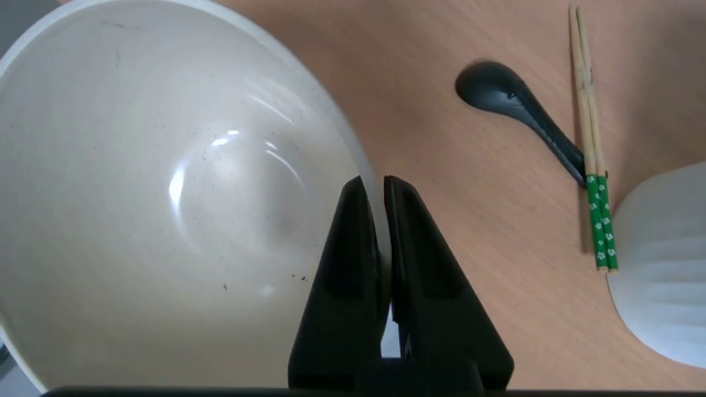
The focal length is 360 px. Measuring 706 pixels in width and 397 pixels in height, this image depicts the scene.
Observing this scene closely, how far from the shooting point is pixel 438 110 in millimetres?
292

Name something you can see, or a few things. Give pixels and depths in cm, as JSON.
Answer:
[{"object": "large cream bowl", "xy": [166, 189], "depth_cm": 16.4}, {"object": "black spoon", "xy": [519, 99], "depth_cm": 26.8}, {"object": "white ribbed bowl", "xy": [667, 275], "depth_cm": 22.4}]

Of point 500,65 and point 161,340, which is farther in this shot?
point 500,65

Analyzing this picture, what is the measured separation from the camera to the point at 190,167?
0.538ft

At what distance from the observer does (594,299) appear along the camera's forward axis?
267mm

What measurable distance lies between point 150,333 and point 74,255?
0.044 meters

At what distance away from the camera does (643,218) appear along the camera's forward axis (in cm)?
25.2

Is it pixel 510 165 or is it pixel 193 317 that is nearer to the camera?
pixel 193 317

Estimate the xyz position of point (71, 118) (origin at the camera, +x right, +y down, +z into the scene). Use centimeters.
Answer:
(-10.5, -3.0, 13.4)

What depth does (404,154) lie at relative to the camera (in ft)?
0.931

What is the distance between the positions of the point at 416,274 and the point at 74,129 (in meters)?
0.139

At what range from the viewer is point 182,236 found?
0.550 ft

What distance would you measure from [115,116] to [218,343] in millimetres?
104

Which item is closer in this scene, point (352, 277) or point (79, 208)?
point (352, 277)

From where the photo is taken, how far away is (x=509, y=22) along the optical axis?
312 millimetres

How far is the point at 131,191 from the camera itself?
15.7 centimetres

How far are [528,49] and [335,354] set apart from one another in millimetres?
326

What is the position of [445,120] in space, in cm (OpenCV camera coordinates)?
(7.5, -6.2, 29.0)
